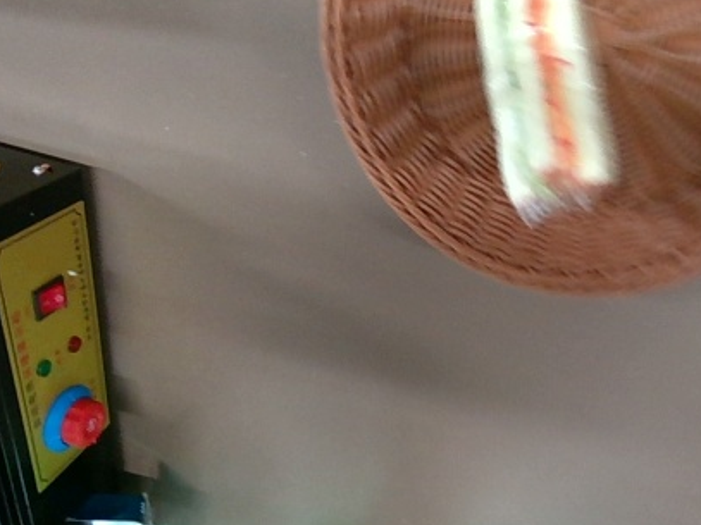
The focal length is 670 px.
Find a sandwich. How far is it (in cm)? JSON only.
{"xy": [543, 74], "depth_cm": 32.8}
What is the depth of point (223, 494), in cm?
67.6
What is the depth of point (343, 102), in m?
0.394
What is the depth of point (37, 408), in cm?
51.8
